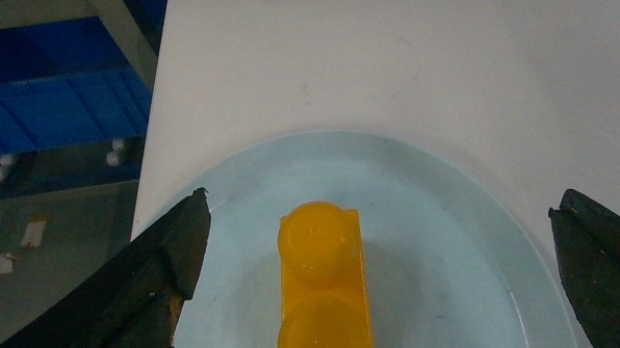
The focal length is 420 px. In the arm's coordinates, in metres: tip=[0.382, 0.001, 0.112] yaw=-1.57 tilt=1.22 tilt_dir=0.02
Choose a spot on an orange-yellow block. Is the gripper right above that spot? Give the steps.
Orange-yellow block: at (324, 285)
Going straight down, the gripper lands at: (383, 317)
Gap right in the picture ≈ -0.019 m
Gap up in the picture ≈ -0.002 m
Picture right, in the arm's axes = (cos(yaw), sin(yaw)) = (cos(-1.57), sin(-1.57)) = (0.001, -1.000)
Picture up, in the arm's axes = (-sin(yaw), cos(yaw)) = (1.000, 0.001)
Move = gap right * picture right + gap up * picture up = -0.019 * (0.001, -1.000) + (-0.002) * (1.000, 0.001) = (-0.002, 0.019) m
Goal = tip + move = (0.382, 0.001) + (-0.002, 0.019) = (0.380, 0.020) m
Length of the move = sqrt((-0.002)^2 + 0.019^2) = 0.019 m
Lined up (within 0.02 m)? 0.019 < 0.02, so yes
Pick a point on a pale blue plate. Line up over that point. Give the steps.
Pale blue plate: at (458, 275)
Going straight down, the gripper lands at: (383, 317)
Gap right in the picture ≈ 0.034 m
Gap up in the picture ≈ 0.015 m
Picture right, in the arm's axes = (cos(yaw), sin(yaw)) = (cos(-1.57), sin(-1.57)) = (0.001, -1.000)
Picture up, in the arm's axes = (-sin(yaw), cos(yaw)) = (1.000, 0.001)
Move = gap right * picture right + gap up * picture up = 0.034 * (0.001, -1.000) + 0.015 * (1.000, 0.001) = (0.015, -0.034) m
Goal = tip + move = (0.382, 0.001) + (0.015, -0.034) = (0.397, -0.033) m
Length of the move = sqrt(0.015^2 + (-0.034)^2) = 0.037 m
Lined up already (within 0.02 m)? 0.037 >= 0.02, so no
